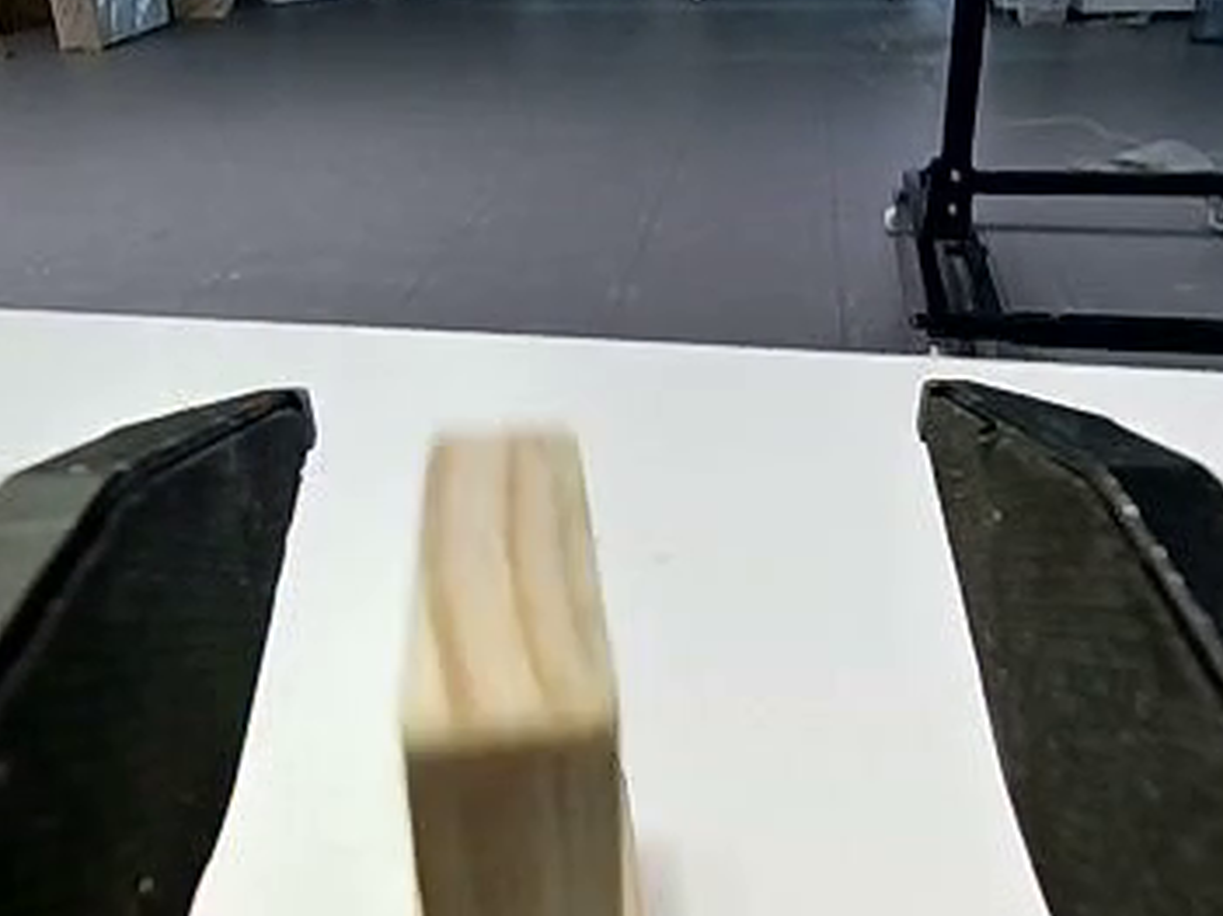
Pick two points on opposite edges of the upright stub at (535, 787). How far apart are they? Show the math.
Real span ~ 1.8 cm
Endpoints: (411, 793), (626, 783)
Span in pixels = sqrt((626 - 411)**2 + (793 - 783)**2) = 215 px
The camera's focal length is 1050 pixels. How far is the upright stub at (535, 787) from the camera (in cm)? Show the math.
Depth = focal length * real span / span in pixels = 1050 * 1.8 / 215 = 8.8 cm
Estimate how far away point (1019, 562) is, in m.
0.082
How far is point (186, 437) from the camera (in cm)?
8.1
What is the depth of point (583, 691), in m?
0.086
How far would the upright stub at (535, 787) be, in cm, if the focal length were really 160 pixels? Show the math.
Depth = focal length * real span / span in pixels = 160 * 1.8 / 215 = 1.3 cm
